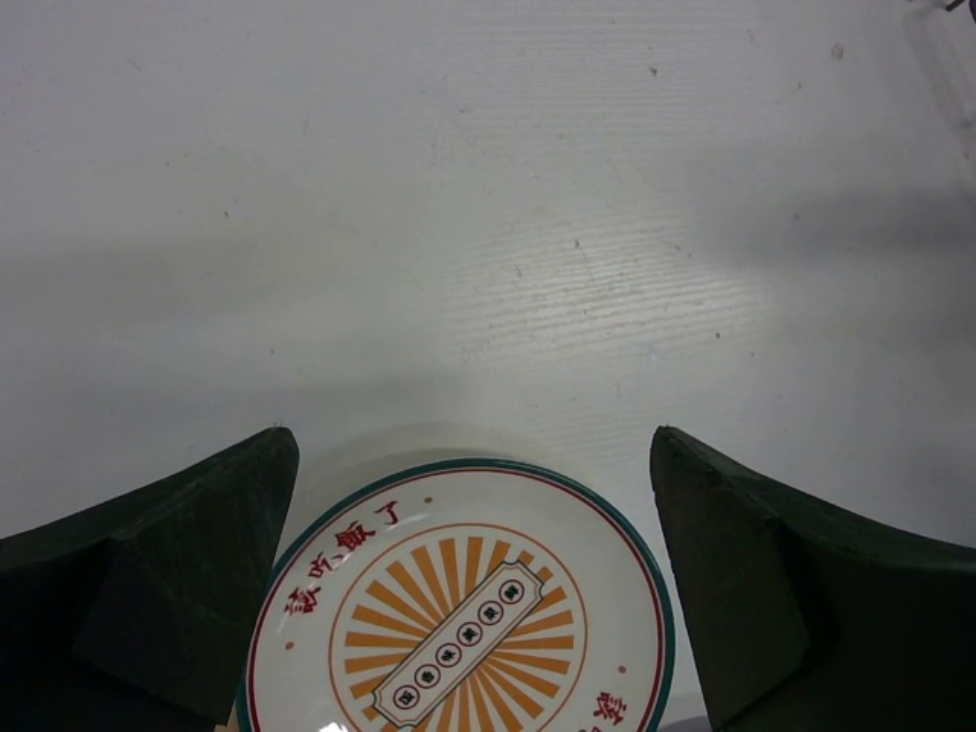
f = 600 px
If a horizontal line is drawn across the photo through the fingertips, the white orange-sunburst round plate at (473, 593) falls below it.
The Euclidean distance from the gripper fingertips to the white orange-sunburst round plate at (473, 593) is 15.7 cm.
